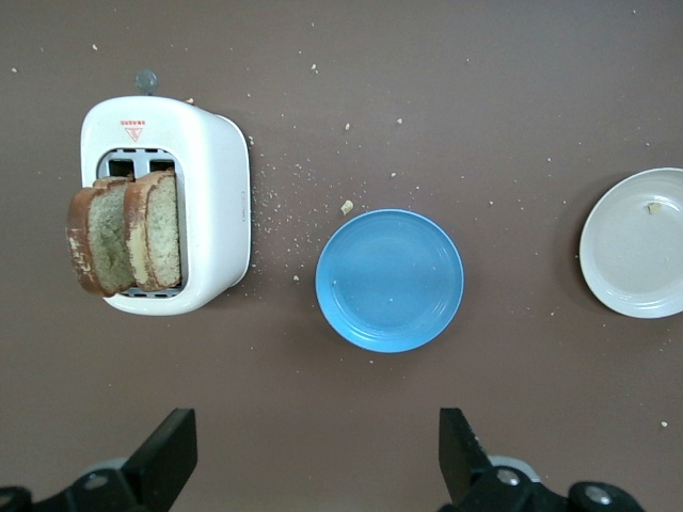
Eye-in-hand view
After a vertical cut through the gripper's center, which piece, right or left, should I keep to get rid of the white toaster? -> right
Suppose a hand presses on the camera-view right side of the white toaster and shoves it sideways; will the white toaster go toward the gripper or away from the gripper? -> away from the gripper
